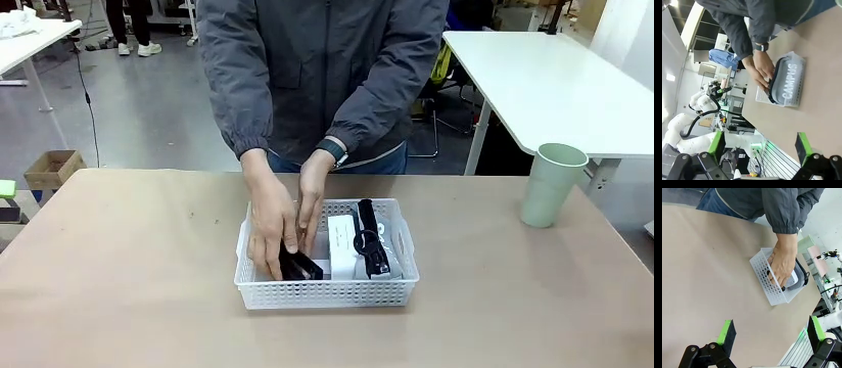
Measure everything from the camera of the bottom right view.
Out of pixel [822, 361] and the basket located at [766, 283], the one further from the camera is the basket located at [766, 283].
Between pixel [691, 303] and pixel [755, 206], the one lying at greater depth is pixel [755, 206].
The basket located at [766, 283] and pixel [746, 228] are 28.3 centimeters apart.
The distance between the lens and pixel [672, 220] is 33.1 centimeters.
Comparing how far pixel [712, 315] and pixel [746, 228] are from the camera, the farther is pixel [746, 228].
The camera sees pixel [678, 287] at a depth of 28.4 centimeters.
